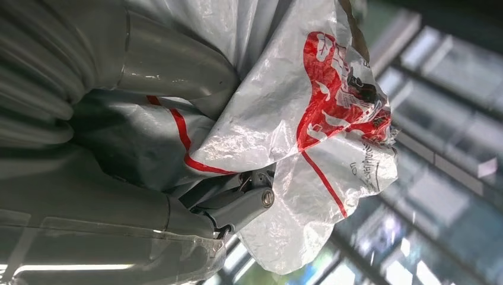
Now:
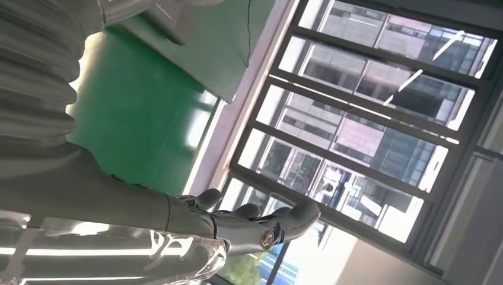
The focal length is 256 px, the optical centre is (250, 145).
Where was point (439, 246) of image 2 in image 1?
out of view
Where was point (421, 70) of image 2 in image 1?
out of view
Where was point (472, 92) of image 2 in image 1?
out of view
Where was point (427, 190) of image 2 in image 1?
out of view
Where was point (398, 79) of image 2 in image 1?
out of view
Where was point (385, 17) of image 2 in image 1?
out of view
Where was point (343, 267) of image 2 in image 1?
out of view
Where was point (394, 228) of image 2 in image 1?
out of view
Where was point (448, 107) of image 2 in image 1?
out of view
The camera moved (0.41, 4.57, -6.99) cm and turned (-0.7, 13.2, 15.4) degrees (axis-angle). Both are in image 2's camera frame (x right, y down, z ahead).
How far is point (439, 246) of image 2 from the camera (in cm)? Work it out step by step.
In image 1: out of view, so can't triangulate
Estimated depth ≈ 226.5 cm
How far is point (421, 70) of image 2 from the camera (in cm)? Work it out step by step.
In image 1: out of view, so can't triangulate
Estimated depth ≈ 258.8 cm
